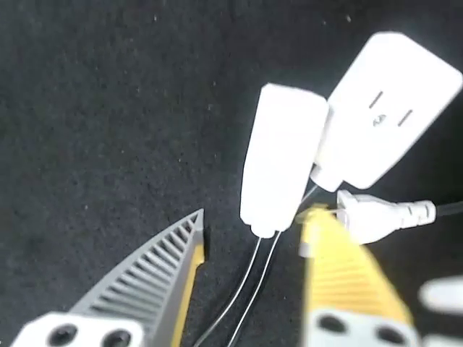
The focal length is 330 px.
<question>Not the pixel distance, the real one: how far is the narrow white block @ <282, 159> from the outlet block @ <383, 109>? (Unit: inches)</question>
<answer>1.5 inches</answer>
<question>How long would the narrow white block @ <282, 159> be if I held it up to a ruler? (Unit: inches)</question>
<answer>2.3 inches</answer>
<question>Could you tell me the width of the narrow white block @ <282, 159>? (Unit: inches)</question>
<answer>0.9 inches</answer>
